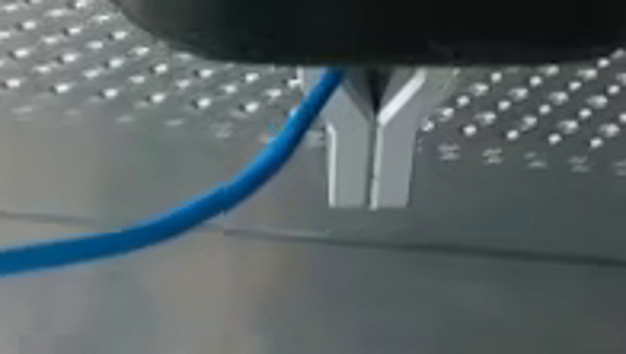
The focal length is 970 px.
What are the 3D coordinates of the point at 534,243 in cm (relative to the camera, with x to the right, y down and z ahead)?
(8.9, 2.7, 39.2)

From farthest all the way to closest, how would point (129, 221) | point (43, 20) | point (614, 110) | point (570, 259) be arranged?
point (614, 110) > point (43, 20) > point (570, 259) > point (129, 221)

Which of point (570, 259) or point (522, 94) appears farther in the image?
point (522, 94)

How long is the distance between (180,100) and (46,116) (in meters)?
0.06

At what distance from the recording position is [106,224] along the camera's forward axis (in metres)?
0.36

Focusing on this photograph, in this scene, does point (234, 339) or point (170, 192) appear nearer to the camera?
point (234, 339)

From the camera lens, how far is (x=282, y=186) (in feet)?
1.28

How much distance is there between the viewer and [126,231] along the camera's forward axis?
0.35 metres

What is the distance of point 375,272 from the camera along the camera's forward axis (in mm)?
366

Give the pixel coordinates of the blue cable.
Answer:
(7, 256)

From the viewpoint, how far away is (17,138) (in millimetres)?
380

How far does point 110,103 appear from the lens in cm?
40.5

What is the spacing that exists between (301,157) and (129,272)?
93 millimetres

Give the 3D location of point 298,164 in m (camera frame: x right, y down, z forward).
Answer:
(-0.006, -0.005, 0.400)

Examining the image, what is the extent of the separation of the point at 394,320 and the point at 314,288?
31mm

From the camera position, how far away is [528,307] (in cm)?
36.8

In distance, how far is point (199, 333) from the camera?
33.4 centimetres

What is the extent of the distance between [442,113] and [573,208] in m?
0.07
